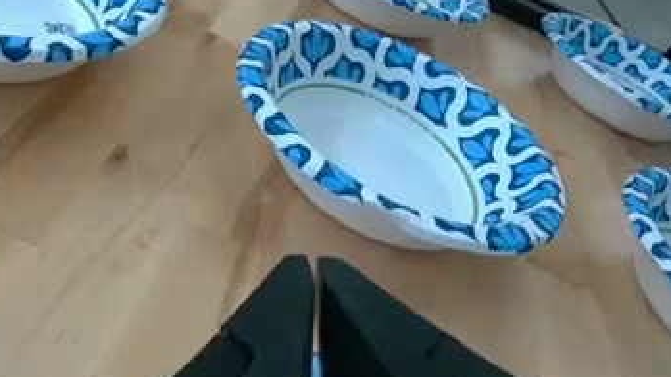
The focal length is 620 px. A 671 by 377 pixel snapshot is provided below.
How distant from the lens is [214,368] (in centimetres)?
6.6

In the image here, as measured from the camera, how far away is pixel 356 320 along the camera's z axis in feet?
0.262

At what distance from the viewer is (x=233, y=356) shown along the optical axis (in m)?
0.068

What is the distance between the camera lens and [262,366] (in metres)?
0.066

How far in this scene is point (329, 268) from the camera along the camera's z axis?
0.098 meters

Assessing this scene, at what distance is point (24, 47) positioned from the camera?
0.885 feet

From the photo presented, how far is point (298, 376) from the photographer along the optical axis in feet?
0.213
